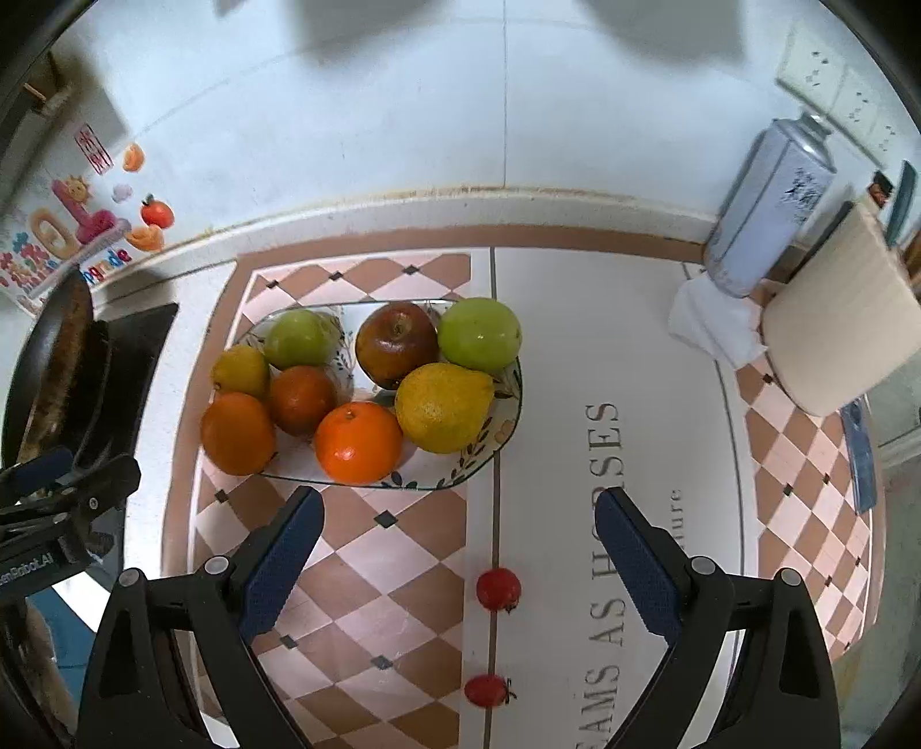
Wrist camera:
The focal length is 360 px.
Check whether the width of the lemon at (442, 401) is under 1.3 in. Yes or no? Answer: no
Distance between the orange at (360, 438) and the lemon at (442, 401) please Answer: 2.3 in
